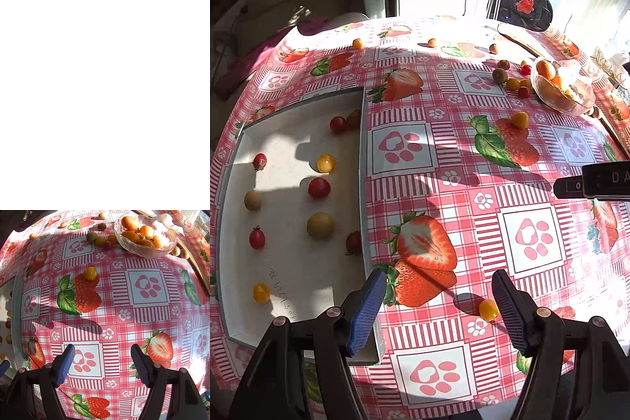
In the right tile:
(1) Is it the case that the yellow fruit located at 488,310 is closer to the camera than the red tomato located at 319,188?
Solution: yep
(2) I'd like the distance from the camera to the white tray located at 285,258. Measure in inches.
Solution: approx. 7.0 inches
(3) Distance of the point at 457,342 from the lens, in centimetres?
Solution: approx. 15.7 centimetres
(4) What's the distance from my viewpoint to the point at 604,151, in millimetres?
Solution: approx. 228 millimetres
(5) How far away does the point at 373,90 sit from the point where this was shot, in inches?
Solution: approx. 10.0 inches
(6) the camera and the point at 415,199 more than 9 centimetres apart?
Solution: yep
